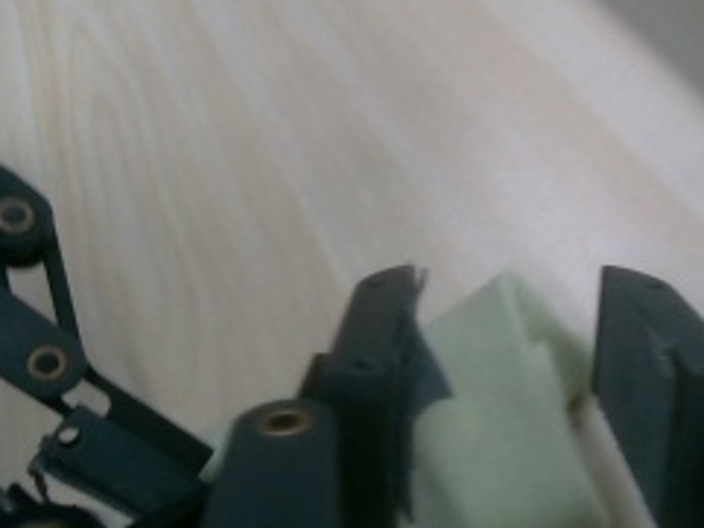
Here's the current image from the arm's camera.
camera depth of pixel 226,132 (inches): 8
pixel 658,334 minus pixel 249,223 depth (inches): -4
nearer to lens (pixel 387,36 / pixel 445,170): pixel 445,170
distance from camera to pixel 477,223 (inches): 6
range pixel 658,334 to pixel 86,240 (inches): 7
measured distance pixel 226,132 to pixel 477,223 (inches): 3
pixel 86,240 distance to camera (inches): 8
